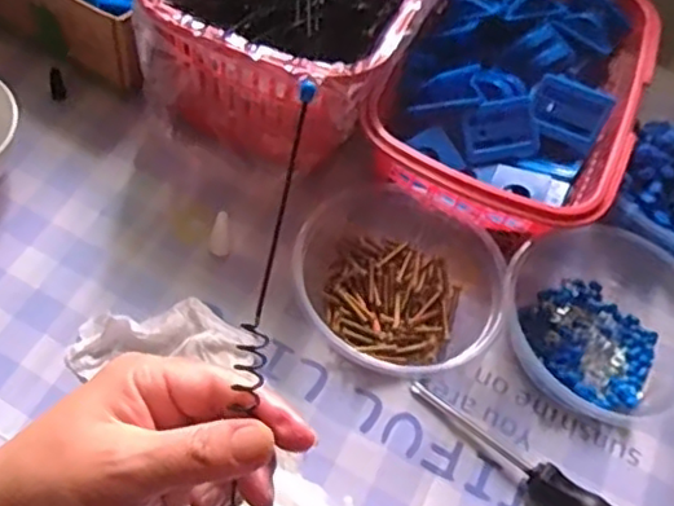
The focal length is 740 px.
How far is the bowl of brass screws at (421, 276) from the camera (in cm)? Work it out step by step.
Endpoints: (293, 281), (506, 281)
Actual span ~ 12.2 cm
Span in pixels = 506 - 293 = 213 px
Depth = focal length * actual span / span in pixels = 740 * 12.2 / 213 = 42.4 cm
